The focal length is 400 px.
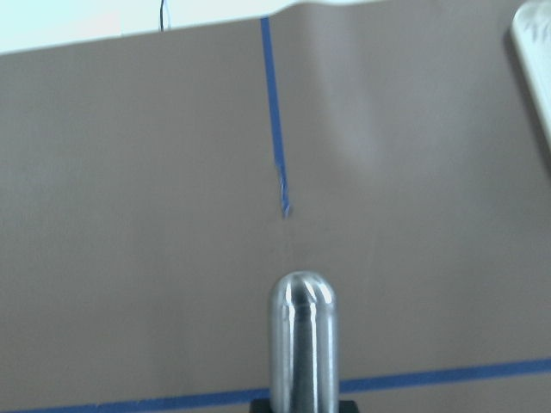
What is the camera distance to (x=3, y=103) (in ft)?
1.501

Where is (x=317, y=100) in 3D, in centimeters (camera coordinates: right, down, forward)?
(4.4, -11.5, 42.5)

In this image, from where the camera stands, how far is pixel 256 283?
354mm

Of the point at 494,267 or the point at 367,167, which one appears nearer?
the point at 494,267

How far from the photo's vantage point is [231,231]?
1.232ft

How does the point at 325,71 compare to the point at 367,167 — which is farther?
the point at 325,71

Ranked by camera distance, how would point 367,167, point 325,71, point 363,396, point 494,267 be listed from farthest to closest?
point 325,71, point 367,167, point 494,267, point 363,396

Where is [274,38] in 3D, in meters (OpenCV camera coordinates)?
(-0.002, -0.197, 0.462)

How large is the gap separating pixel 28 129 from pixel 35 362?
0.249 metres

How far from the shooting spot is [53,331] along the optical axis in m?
0.352

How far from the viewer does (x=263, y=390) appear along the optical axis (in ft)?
1.049

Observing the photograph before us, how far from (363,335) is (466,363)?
8.1 cm

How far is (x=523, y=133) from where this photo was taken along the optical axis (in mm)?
390

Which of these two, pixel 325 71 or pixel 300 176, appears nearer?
pixel 300 176

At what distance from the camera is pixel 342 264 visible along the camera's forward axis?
0.355m

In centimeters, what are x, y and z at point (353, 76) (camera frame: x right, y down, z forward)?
(8.4, -14.4, 43.3)

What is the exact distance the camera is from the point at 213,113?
429mm

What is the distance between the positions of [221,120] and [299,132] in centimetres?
8.4

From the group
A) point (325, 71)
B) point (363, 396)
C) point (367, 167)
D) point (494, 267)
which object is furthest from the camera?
point (325, 71)

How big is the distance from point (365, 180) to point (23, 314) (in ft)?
1.109

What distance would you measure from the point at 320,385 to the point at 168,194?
1.019 feet

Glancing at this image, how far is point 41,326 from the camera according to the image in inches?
13.97

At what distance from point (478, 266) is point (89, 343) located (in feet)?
1.123
